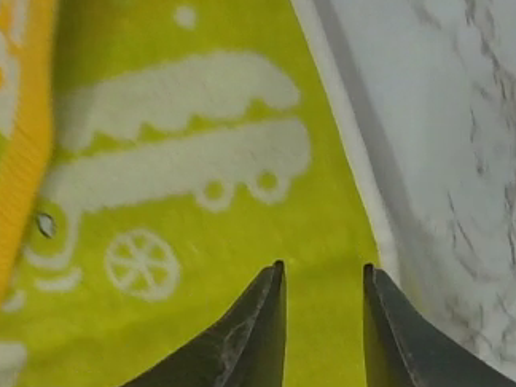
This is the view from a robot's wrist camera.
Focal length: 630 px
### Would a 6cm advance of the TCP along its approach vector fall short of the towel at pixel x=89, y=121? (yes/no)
Yes

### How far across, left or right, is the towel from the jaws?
My estimate is 9cm to the left.

